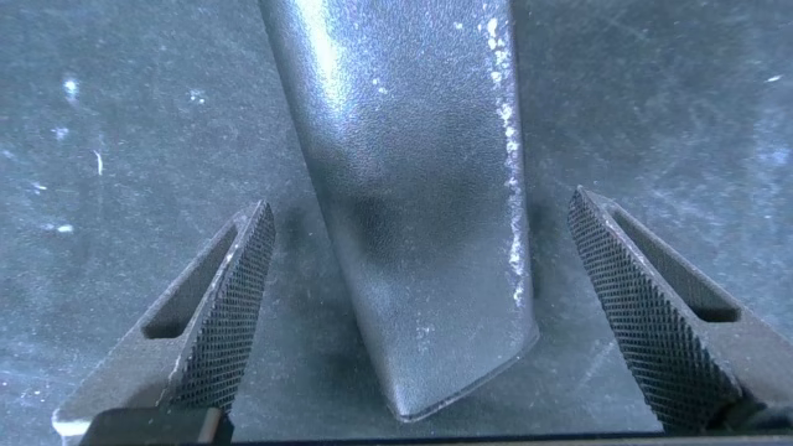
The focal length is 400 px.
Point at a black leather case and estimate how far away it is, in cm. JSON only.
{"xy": [398, 67], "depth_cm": 10.3}
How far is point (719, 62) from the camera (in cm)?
14.6
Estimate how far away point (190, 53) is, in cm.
12.8
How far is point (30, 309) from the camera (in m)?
0.155
